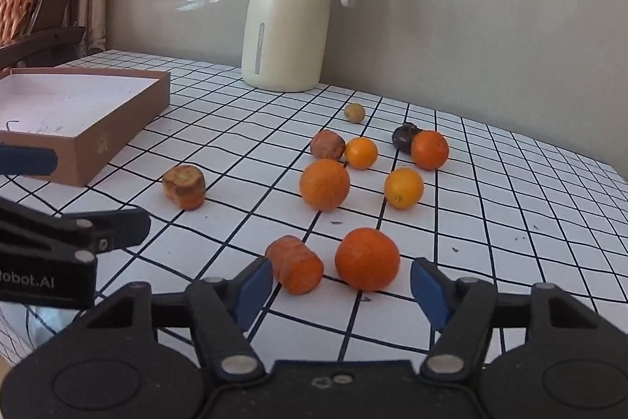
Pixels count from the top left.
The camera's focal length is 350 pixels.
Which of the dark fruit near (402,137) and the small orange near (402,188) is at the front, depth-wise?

small orange

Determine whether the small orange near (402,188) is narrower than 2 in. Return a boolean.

True

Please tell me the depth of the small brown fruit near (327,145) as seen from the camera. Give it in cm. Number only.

34.5

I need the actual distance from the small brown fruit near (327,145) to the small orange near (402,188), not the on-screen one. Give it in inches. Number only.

3.7

